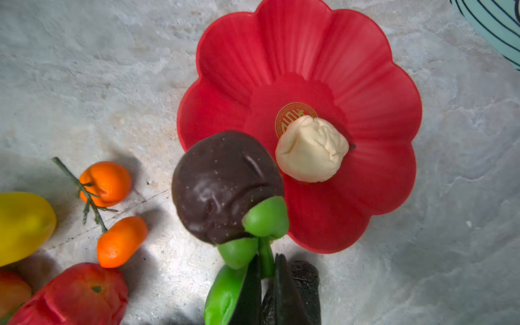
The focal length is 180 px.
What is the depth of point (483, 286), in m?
0.24
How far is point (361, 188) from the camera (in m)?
0.21
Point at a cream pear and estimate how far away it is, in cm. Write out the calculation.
Pixel: (309, 149)
Edge pixels: (283, 134), (339, 167)
Span in the image = √((339 − 283)² + (167 − 134)²) = 65 px
Physical span ≈ 6.1 cm
Depth = focal length × physical span ÷ span in the image = 180 × 6.1 ÷ 65 = 16.9 cm
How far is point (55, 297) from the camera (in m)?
0.14
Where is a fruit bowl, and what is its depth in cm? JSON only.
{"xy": [281, 51], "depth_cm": 22.4}
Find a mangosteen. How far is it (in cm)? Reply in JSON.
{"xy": [225, 185], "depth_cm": 7.9}
